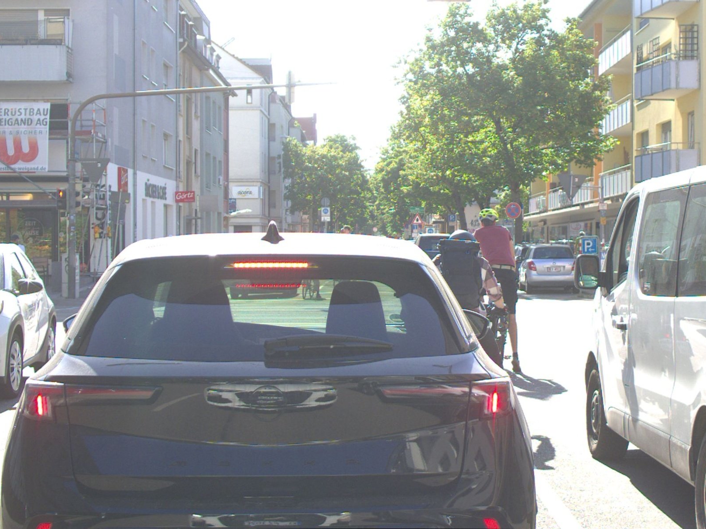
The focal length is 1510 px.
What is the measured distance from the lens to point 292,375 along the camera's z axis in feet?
15.3

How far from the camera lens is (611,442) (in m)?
10.3

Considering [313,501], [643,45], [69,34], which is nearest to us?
[313,501]

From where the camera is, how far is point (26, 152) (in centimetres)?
4468

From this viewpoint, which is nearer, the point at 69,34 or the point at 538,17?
the point at 69,34

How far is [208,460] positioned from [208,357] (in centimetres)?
32

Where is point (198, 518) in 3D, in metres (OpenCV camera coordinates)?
(-0.47, 0.76, 4.58)

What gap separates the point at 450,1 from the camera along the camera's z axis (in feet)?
153

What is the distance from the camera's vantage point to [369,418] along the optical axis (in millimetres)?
4678

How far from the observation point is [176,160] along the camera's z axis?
59.1 m

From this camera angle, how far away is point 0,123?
156ft

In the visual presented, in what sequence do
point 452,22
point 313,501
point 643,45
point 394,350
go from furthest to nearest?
point 643,45 → point 452,22 → point 394,350 → point 313,501

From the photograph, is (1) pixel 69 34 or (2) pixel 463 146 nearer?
(1) pixel 69 34

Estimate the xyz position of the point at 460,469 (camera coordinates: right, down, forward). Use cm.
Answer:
(33, 63, 467)

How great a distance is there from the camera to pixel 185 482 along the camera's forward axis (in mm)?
4517

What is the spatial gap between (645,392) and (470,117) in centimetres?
4593

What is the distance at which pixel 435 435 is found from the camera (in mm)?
4796

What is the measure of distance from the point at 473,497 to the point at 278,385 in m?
0.69

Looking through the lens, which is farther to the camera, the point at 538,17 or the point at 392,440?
the point at 538,17

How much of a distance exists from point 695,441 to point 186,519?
3.77 metres

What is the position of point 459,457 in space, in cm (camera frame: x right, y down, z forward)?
(33, 60, 469)

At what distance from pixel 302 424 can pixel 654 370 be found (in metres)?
4.51

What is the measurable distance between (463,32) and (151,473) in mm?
52681
